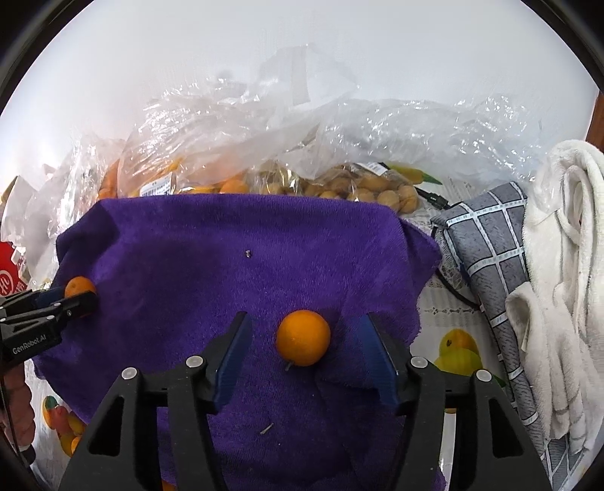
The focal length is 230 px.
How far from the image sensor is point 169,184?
204mm

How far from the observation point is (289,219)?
0.18 metres

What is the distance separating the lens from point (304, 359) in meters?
0.12

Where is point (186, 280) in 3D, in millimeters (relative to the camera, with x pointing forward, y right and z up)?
(171, -97, -19)

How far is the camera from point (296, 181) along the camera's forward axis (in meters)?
0.19

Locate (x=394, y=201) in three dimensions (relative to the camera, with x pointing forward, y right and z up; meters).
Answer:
(0.198, 0.081, 0.051)

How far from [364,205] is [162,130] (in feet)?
0.72

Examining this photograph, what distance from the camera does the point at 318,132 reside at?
16.8 centimetres

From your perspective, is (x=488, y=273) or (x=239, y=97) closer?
(x=488, y=273)

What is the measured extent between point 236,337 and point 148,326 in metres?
0.11

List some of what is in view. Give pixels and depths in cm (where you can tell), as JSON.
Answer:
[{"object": "grey checked cloth", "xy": [487, 246], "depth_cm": 14.2}, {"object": "white towel", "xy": [558, 264]}]

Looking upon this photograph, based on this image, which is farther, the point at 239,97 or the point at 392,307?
the point at 239,97

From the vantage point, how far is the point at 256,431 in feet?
0.35

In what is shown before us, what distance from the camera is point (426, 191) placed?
0.22 m

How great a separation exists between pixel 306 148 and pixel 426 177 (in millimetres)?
171

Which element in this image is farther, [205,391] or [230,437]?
[230,437]

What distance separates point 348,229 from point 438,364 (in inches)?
4.75

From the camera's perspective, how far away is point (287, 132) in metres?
0.18
